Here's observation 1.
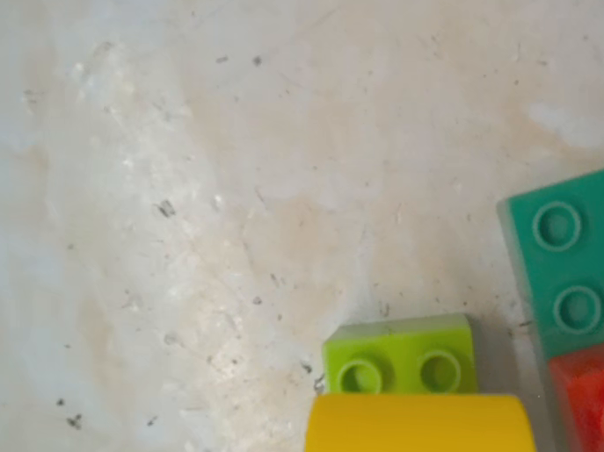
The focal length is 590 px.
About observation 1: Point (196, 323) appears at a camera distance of 15.0 cm.
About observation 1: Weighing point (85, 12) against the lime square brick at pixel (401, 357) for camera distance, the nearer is the lime square brick at pixel (401, 357).
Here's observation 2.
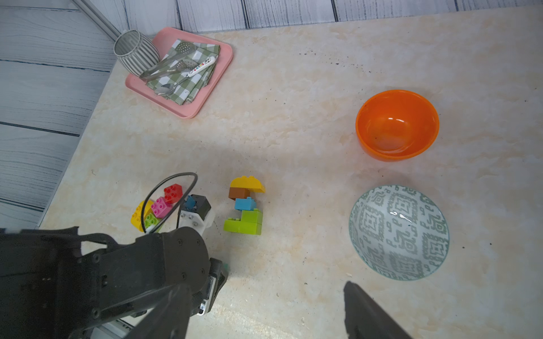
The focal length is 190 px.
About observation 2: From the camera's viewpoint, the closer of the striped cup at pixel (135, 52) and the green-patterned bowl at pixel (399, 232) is the green-patterned bowl.
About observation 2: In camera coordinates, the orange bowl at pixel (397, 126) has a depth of 31.5 cm.
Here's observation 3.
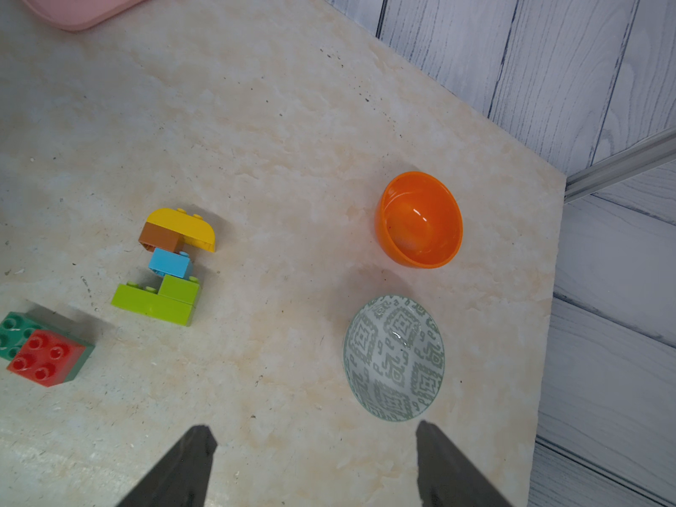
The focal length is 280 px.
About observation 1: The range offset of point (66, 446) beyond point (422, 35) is 2.3 cm.
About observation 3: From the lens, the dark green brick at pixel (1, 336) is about 20.4 cm away.
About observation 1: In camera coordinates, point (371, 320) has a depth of 13.9 cm.
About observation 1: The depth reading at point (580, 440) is 9.7 cm.
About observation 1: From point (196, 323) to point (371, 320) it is 4.3 cm.
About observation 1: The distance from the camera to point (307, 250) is 14.3 cm.
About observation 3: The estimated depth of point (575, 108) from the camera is 46.7 cm.
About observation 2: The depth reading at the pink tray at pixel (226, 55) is 48.5 cm.
